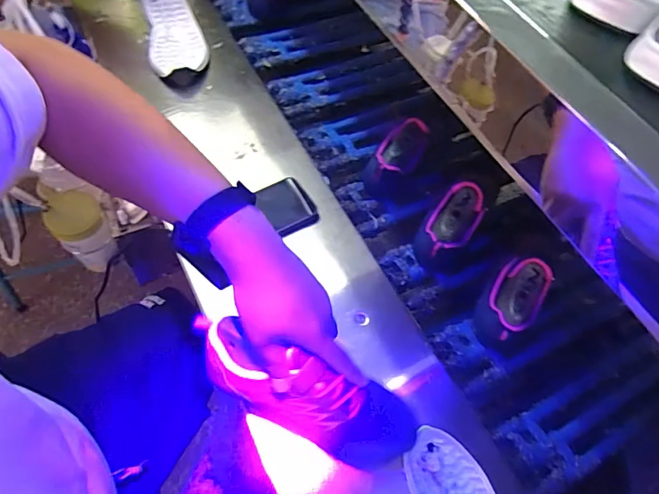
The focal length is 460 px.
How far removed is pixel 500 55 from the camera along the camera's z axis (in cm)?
91.0

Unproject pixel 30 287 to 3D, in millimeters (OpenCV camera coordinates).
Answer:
(-907, 125, 1414)

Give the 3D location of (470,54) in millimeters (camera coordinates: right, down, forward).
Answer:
(288, -390, 933)

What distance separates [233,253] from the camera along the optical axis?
0.40 meters

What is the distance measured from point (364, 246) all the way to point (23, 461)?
458mm

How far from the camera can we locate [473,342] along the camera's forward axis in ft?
2.07

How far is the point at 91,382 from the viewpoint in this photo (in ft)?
2.30

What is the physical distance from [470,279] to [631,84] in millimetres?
375

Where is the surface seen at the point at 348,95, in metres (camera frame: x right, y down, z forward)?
(0.040, -0.302, 0.925)

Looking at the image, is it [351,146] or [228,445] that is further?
[228,445]

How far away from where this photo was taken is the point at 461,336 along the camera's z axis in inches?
25.00

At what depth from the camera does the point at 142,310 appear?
2.425 feet

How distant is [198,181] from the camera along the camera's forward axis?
391mm

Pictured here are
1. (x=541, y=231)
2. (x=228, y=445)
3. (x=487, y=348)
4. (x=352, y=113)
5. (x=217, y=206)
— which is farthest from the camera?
(x=228, y=445)

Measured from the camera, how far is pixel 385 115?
888 mm

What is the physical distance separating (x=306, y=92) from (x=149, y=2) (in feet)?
1.19

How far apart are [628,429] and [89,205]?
32.80 inches

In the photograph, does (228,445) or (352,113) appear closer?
(352,113)

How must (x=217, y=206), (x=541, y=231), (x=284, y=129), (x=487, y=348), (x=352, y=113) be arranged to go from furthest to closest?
1. (x=352, y=113)
2. (x=284, y=129)
3. (x=541, y=231)
4. (x=487, y=348)
5. (x=217, y=206)

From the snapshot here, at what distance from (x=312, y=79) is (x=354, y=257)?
445 millimetres

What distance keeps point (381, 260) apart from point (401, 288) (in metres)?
0.06

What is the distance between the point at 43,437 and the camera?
38.1cm

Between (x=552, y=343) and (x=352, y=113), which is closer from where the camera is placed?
(x=552, y=343)
